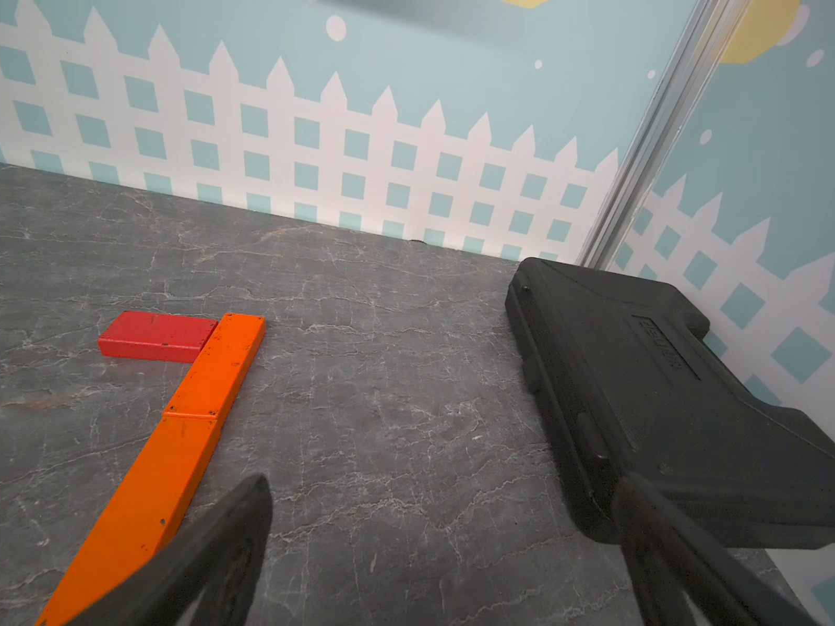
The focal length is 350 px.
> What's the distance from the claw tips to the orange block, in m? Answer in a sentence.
It measures 0.200 m.
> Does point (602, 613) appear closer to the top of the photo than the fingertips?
No.
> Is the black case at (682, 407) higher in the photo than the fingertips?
Yes.
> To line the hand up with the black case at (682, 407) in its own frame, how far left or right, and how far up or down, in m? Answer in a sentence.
Move the gripper 0.156 m right and 0.072 m down.
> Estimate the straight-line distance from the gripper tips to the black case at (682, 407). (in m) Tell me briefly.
Around 0.207 m, I'd say.
